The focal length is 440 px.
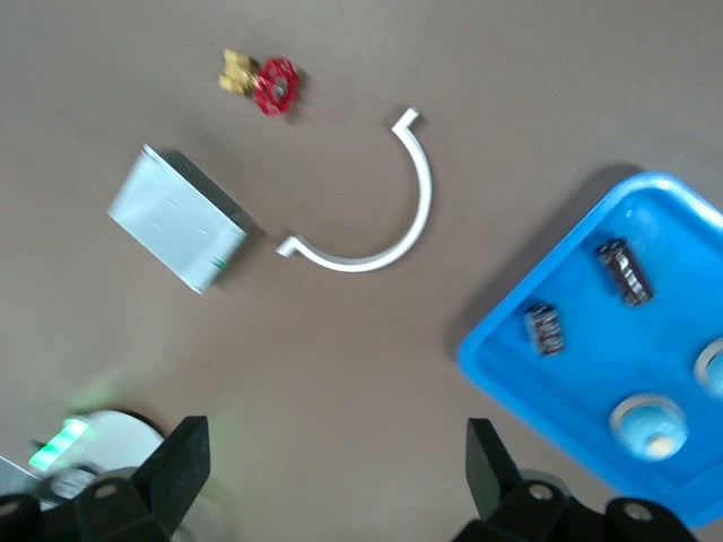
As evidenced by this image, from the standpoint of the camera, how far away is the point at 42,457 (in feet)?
1.88

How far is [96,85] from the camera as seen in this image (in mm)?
468

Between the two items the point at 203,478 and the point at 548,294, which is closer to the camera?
the point at 203,478

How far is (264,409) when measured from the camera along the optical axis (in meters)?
0.57

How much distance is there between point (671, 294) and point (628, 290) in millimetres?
57

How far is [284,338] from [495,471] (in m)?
0.43

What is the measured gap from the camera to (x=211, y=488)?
2.117ft

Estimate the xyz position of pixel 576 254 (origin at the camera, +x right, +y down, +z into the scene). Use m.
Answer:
(0.208, -0.021, 0.428)

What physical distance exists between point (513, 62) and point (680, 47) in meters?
0.13

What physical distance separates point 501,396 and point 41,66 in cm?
61.2

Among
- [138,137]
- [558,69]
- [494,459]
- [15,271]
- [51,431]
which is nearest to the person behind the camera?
[494,459]

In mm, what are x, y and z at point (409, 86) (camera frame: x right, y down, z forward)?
(41, -177, 407)

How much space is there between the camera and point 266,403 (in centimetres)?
56.9

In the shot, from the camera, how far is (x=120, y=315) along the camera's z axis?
56.8 cm

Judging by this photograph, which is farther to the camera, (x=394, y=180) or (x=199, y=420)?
(x=394, y=180)

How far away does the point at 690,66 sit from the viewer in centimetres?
36.0

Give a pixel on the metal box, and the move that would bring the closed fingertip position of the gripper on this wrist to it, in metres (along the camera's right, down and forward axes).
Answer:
(179, 217), offset (-0.185, -0.124, 0.295)

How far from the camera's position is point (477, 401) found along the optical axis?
507 millimetres
